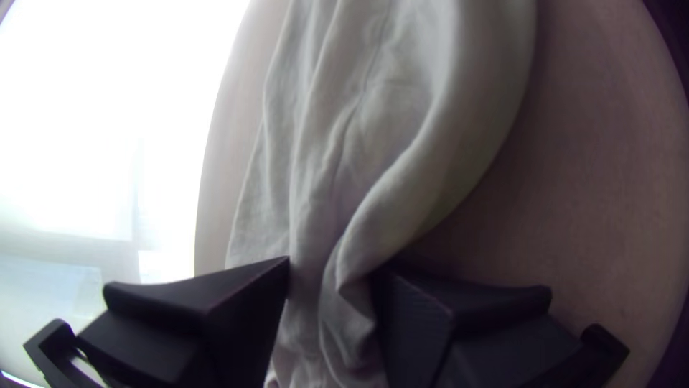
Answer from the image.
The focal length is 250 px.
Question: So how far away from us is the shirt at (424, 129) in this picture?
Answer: Along the camera's viewing axis, the shirt at (424, 129) is 3.0 inches out.

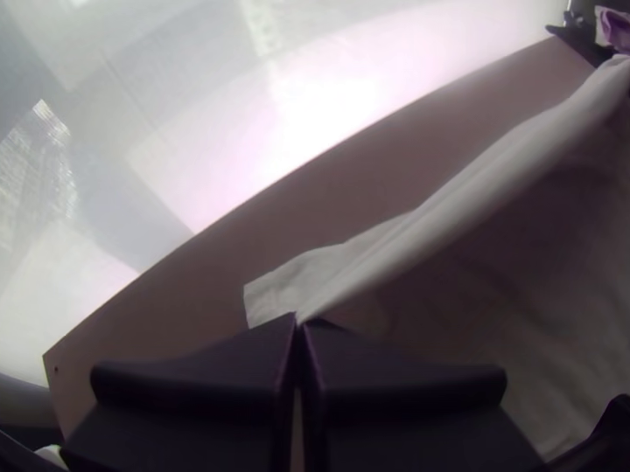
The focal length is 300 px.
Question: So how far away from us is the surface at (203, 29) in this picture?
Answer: Along the camera's viewing axis, the surface at (203, 29) is 8.8 inches out.

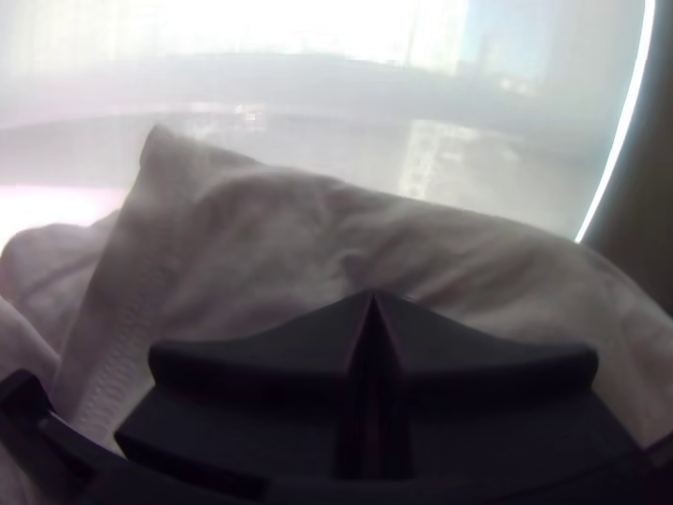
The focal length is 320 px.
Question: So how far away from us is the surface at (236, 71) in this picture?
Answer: Along the camera's viewing axis, the surface at (236, 71) is 10.7 inches out.

